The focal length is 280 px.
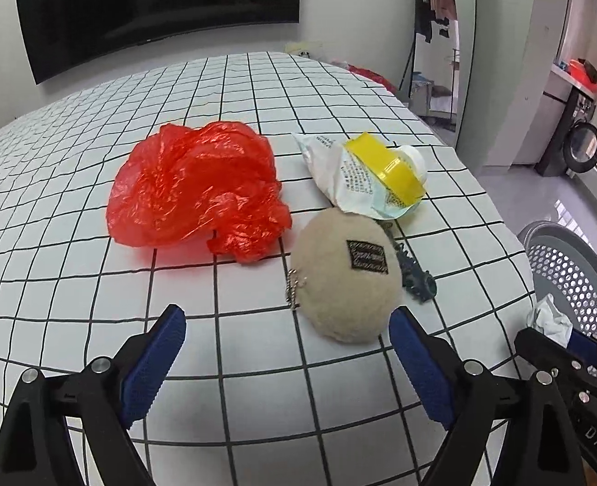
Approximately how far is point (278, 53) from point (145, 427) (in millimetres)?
675

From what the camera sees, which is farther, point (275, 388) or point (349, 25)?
point (349, 25)

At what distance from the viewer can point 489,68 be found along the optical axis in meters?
1.070

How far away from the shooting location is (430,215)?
0.221 meters

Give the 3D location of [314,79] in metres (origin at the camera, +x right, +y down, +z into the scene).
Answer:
(0.030, -0.271, 0.410)

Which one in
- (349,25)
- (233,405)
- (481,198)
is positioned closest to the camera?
(233,405)

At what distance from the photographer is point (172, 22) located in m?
0.864

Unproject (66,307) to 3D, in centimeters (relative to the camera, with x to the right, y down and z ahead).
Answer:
(-17.0, 5.0, 15.1)

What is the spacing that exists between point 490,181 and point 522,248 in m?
1.693

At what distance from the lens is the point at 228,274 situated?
18.0 cm

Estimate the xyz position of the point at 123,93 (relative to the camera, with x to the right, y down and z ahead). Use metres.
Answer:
(-0.332, -0.283, 0.403)

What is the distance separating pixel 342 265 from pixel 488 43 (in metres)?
1.740

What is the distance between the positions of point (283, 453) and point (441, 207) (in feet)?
0.733

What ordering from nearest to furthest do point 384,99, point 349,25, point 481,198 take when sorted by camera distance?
point 481,198, point 384,99, point 349,25

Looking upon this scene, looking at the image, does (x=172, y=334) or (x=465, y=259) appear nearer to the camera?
(x=172, y=334)

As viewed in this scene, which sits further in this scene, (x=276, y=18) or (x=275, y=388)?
(x=276, y=18)

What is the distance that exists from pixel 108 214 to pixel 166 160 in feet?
0.183

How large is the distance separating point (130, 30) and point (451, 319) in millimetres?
1469

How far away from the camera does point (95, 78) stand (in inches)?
37.77

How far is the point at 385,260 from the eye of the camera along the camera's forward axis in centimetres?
14.1

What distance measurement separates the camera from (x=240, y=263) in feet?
0.590

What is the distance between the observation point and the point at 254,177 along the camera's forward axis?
0.168 metres

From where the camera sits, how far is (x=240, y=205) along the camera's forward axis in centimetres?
16.4
